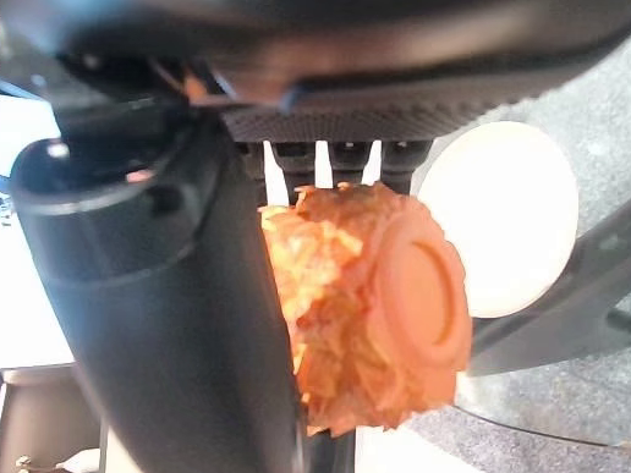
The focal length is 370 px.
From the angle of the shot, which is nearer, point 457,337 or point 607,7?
point 607,7

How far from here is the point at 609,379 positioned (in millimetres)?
298

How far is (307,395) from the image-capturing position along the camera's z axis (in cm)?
10.3

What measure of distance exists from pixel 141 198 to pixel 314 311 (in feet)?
0.22

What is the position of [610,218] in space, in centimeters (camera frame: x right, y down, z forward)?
(22.5, -1.4, 28.3)

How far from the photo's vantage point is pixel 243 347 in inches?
2.71

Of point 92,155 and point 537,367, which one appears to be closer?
point 92,155

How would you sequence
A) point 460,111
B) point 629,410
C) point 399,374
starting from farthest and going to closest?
point 629,410 > point 399,374 > point 460,111

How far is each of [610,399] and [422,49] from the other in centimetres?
37.1

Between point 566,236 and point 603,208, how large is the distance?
0.06 meters

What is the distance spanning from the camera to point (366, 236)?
0.368 feet

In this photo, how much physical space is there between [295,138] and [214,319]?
0.139 feet

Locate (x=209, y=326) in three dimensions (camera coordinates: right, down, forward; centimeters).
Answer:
(-1.8, 1.5, 6.2)

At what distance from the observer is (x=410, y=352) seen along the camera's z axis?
0.359ft

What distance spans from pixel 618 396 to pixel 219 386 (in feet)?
1.18

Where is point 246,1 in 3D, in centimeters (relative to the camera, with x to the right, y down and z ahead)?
(-0.8, -2.7, 4.3)

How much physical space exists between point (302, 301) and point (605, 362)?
0.32 m

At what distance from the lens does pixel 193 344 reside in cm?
6.2

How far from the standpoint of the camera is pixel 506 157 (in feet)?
1.12

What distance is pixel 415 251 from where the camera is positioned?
116 mm

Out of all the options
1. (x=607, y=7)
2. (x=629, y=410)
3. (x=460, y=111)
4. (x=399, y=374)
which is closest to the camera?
(x=607, y=7)

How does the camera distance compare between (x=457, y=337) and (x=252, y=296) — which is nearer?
(x=252, y=296)

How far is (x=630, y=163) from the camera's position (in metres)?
0.30
